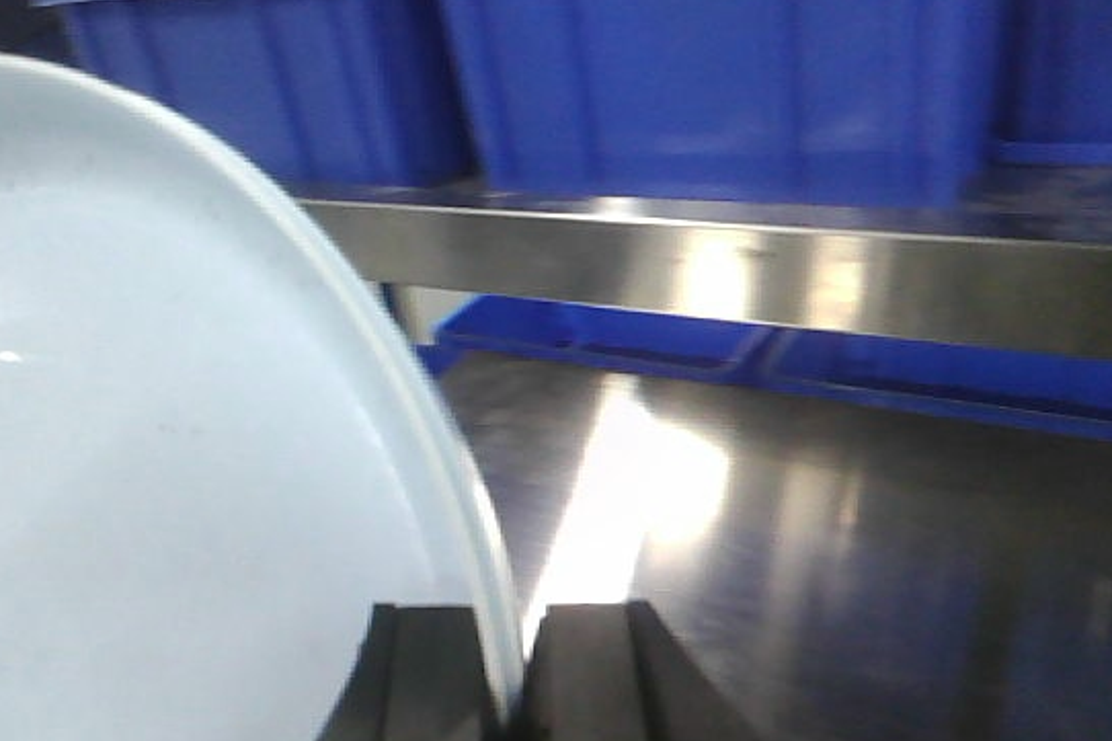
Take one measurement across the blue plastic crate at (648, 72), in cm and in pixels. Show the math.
Actual size ≈ 32.9 cm
Opposite edges: (460, 72), (996, 72)
Size in the image = 996 − 460 = 536 px
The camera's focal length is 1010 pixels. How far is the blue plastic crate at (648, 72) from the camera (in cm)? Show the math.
Depth = focal length × actual size ÷ size in the image = 1010 × 32.9 ÷ 536 = 62.0 cm
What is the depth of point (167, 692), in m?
0.171
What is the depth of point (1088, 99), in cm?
58.4
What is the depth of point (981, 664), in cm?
40.0
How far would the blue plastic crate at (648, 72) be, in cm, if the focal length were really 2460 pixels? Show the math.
Depth = focal length × actual size ÷ size in the image = 2460 × 32.9 ÷ 536 = 151.0 cm
